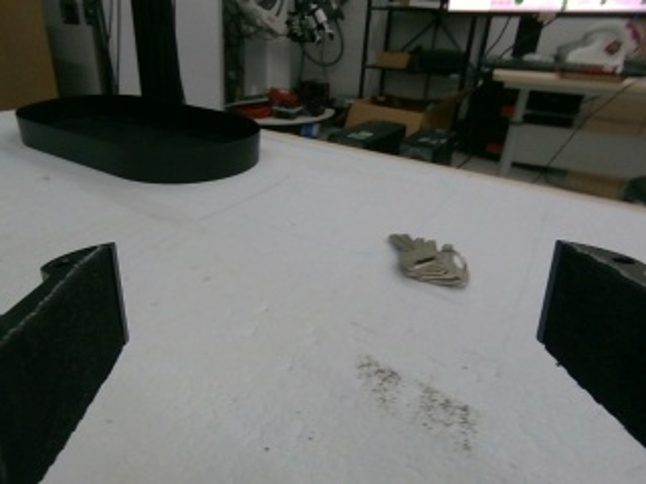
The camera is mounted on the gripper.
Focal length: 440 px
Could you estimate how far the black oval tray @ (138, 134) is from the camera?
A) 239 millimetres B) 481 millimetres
B) 481 millimetres
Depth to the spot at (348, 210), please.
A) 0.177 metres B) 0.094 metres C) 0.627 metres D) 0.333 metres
D) 0.333 metres
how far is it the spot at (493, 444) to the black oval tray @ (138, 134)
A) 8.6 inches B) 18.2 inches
B) 18.2 inches
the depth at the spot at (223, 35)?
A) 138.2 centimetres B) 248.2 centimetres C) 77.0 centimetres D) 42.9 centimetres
B) 248.2 centimetres
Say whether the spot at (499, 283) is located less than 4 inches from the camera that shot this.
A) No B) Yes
A) No
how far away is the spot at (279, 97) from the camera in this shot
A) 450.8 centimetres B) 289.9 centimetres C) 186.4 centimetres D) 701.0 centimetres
B) 289.9 centimetres
